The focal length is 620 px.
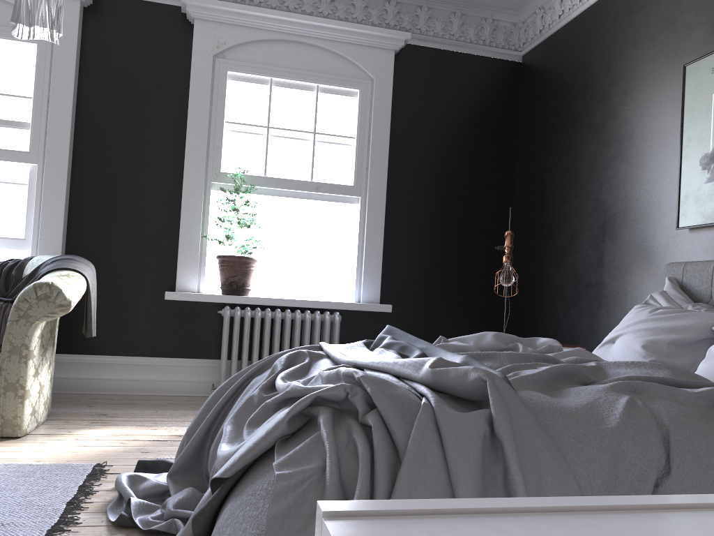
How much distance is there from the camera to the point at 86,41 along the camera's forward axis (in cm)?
535

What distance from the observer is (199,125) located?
5.42 m

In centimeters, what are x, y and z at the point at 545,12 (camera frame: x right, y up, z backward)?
(178, 252, -584)

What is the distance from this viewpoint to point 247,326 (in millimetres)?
5249

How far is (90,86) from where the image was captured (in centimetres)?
535

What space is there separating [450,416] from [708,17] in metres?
3.64

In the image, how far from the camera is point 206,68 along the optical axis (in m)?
5.44

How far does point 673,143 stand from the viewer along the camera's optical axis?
415 cm

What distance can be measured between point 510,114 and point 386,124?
137 cm

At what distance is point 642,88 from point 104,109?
14.3ft

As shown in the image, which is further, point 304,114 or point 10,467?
point 304,114

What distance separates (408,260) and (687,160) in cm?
267

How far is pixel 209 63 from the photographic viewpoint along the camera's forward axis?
5453 millimetres

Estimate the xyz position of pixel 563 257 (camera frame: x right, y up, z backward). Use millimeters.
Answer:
(1785, 200, -5339)

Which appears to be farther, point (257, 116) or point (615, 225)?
point (257, 116)

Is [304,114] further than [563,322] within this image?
Yes

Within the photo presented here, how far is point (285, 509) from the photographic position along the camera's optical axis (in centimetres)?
151

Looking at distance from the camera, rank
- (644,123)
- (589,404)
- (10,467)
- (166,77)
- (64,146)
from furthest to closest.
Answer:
(166,77)
(64,146)
(644,123)
(10,467)
(589,404)

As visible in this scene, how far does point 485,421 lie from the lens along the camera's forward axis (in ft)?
5.35

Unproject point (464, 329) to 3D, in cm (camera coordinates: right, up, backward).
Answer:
(106, -49, -613)

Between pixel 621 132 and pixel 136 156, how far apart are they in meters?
4.01

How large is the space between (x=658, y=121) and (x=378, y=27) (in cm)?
266

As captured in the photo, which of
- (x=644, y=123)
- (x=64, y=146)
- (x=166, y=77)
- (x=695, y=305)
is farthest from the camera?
(x=166, y=77)
